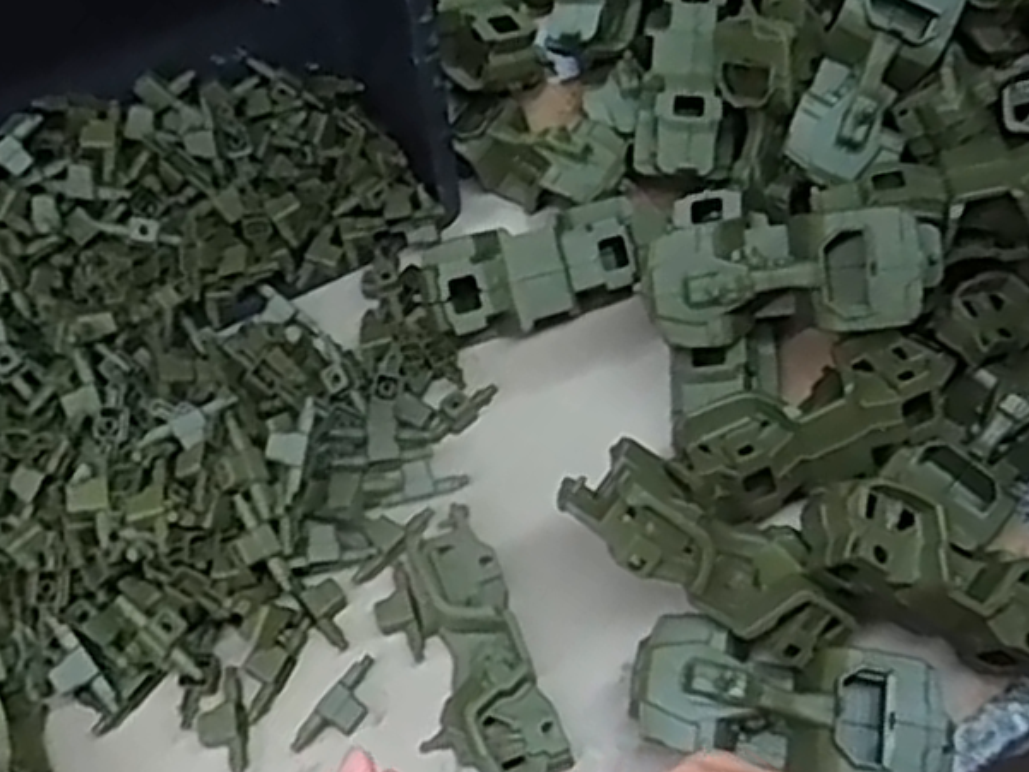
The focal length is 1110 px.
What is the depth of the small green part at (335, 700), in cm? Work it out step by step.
Edges: (371, 656), (295, 752)
Physical size ≈ 7.6 cm
Size in pixels = sqrt((371 - 295)^2 + (752 - 656)^2) = 122 px
Depth = focal length * physical size / size in pixels = 1110 * 7.6 / 122 = 69.1 cm
